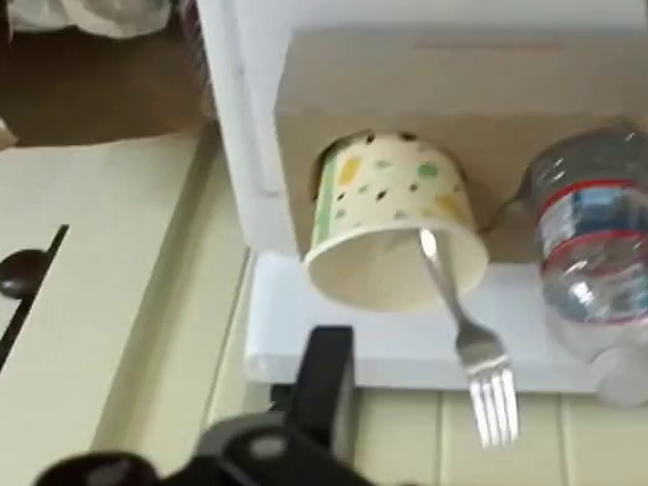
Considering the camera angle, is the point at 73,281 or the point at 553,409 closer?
the point at 553,409

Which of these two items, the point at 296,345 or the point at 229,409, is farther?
the point at 229,409

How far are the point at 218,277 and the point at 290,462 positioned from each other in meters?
0.65

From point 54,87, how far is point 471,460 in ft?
1.54

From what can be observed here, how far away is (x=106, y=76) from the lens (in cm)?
81.0

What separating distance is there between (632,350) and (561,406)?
0.26 m

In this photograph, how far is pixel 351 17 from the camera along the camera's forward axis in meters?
0.49

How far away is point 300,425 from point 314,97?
1.101 ft

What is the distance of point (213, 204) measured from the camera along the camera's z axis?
0.82m

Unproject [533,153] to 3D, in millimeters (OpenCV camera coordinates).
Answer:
(105, -45, 444)

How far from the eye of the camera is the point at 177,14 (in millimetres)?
832

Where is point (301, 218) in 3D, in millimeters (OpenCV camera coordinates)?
(-11, -13, 487)

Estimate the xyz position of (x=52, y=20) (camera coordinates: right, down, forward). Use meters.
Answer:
(-0.210, -0.174, 0.738)

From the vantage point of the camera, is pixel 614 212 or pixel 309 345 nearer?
pixel 309 345

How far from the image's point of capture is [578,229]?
15.62 inches

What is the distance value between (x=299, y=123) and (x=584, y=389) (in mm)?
286

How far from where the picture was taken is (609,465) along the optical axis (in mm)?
578

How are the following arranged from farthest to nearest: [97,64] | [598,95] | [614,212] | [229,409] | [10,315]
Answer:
[10,315], [97,64], [229,409], [598,95], [614,212]

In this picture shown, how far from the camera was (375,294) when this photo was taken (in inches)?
18.94

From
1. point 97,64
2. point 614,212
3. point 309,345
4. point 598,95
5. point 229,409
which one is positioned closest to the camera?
point 309,345

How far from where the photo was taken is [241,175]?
57.5cm

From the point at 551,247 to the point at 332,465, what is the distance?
31.1cm

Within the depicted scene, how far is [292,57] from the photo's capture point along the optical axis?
1.552 ft
